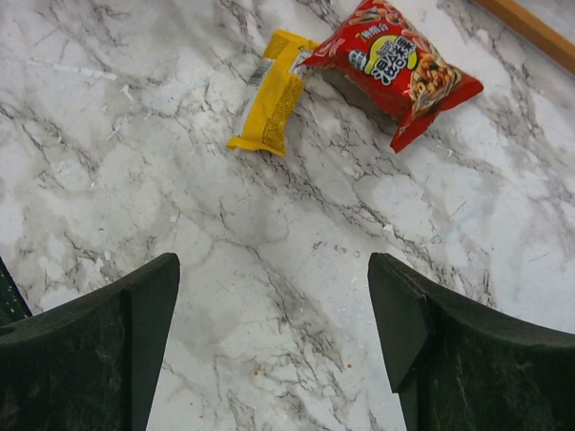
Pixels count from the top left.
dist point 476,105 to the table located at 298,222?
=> Close to 199 millimeters.
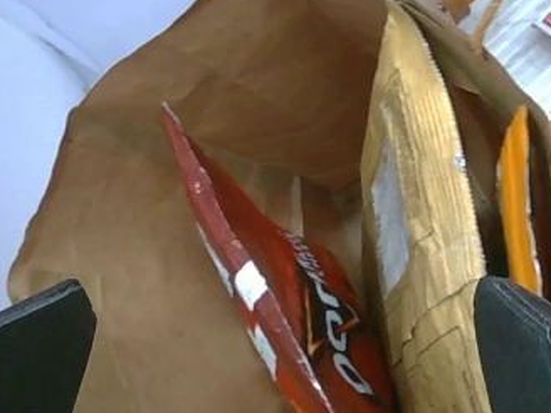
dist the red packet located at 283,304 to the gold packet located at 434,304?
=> Close to 64 millimeters.
